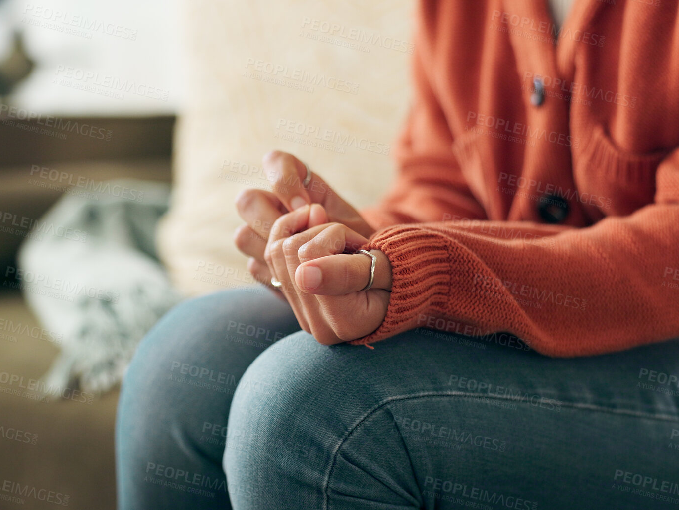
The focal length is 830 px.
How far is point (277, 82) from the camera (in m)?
1.475
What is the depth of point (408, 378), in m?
0.723
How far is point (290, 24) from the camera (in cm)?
146.5
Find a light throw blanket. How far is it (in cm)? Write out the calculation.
Pixel: (96, 279)
Endpoints: (79, 389), (115, 180)
Span in pixels = √((115 − 79)² + (389 − 180)²) = 212 px
True span ≈ 36.0 cm
Depth = focal length × true span ÷ span in pixels = 830 × 36.0 ÷ 212 = 140.9 cm
